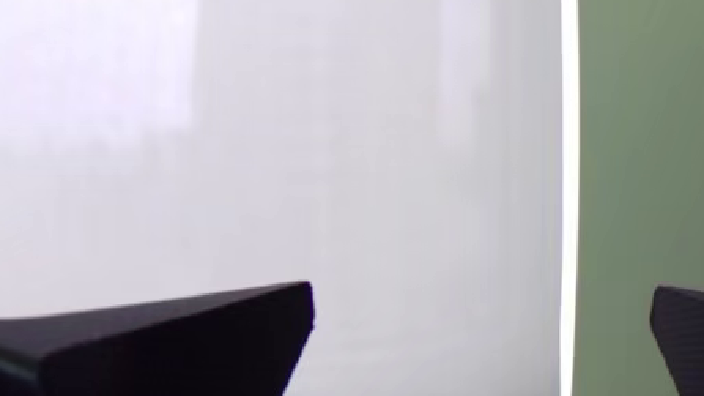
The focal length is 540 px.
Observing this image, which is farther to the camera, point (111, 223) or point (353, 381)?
point (353, 381)

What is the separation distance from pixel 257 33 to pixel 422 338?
0.38m

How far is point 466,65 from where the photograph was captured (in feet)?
1.93

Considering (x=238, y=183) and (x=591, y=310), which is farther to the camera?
(x=591, y=310)

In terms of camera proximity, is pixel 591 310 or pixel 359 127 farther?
pixel 591 310

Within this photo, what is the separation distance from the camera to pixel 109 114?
0.51m

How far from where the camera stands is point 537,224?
62.7 centimetres

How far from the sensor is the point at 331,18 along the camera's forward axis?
1.807ft

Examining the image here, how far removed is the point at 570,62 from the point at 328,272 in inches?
14.99

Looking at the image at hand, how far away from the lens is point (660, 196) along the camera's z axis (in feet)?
2.13

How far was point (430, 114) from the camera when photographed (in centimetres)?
58.3

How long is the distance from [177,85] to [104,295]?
0.748 ft

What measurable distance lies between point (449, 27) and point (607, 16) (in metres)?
0.22

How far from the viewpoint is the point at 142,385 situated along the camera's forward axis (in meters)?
0.07

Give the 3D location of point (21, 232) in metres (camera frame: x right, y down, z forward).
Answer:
(-0.360, 0.042, 0.501)

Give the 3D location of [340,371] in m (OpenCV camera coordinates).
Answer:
(-0.018, 0.193, 0.589)

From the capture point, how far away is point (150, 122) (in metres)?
0.52

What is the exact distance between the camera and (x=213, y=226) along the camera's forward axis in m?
0.55

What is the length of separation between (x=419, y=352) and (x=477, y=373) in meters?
0.09

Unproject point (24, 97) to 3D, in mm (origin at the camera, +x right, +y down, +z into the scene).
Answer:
(-355, -95, 491)

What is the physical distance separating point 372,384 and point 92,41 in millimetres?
478
